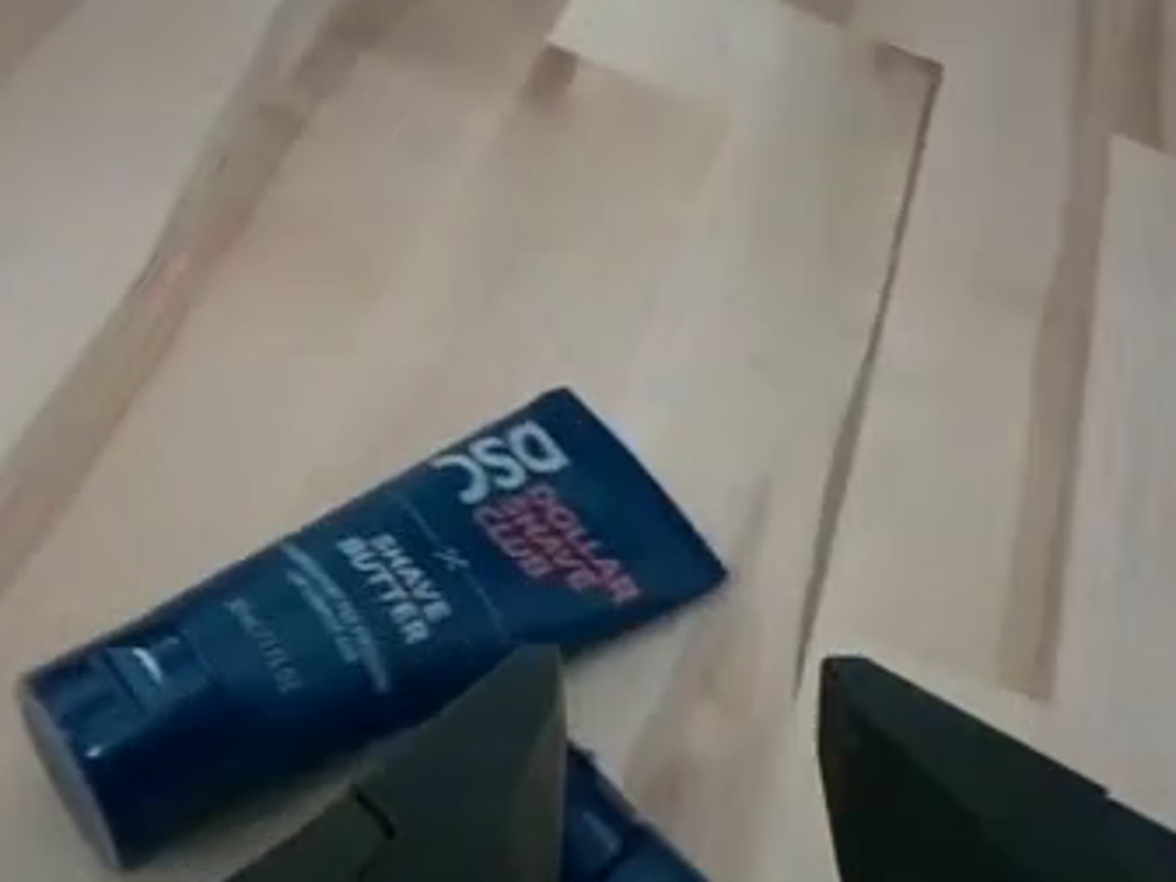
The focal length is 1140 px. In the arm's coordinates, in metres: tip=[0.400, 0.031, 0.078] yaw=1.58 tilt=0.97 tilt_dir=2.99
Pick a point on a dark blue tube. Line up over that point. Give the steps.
Dark blue tube: at (523, 544)
Where the gripper would land: (597, 841)
Gap right in the picture ≈ -0.011 m
Gap up in the picture ≈ 0.047 m
Picture right, in the arm's axes = (cos(yaw), sin(yaw)) = (cos(1.58), sin(1.58)) = (-0.009, 1.000)
Picture up, in the arm's axes = (-sin(yaw), cos(yaw)) = (-1.000, -0.009)
Move = gap right × picture right + gap up × picture up = -0.011 × (-0.009, 1.000) + 0.047 × (-1.000, -0.009) = (-0.047, -0.011) m
Target = tip + move = (0.400, 0.031) + (-0.047, -0.011) = (0.353, 0.020) m
Distance to move = √((-0.047)² + (-0.011)²) = 0.048 m
Lined up already (within 0.02 m)? 0.048 ≥ 0.02, so no
